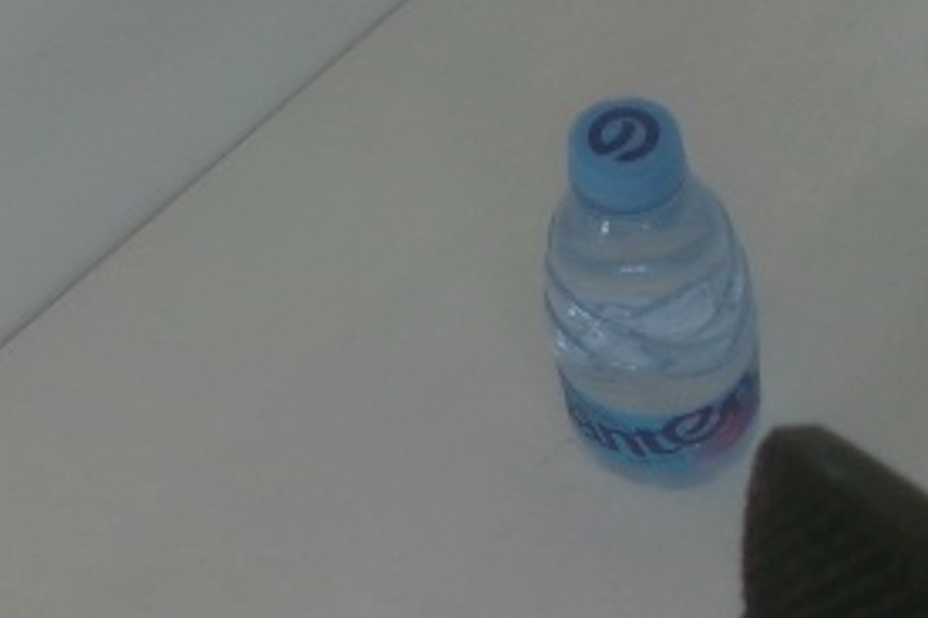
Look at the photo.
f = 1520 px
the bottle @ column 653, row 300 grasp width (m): 0.061
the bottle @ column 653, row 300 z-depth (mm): 438
